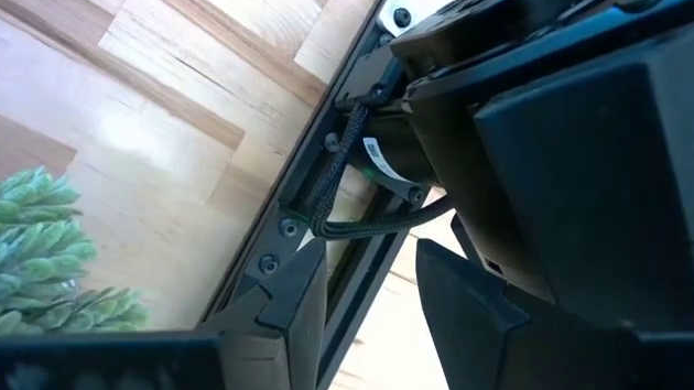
Comparing the point at [519, 267] and the point at [213, 145], the smaller distance from the camera belongs to the point at [519, 267].
As the crow flies, the point at [213, 145] to the point at [123, 34] is 0.060 m.
Looking through the camera, the point at [79, 18] is about 0.148 m away.
The camera depth at the point at [185, 134] is 0.169 m.
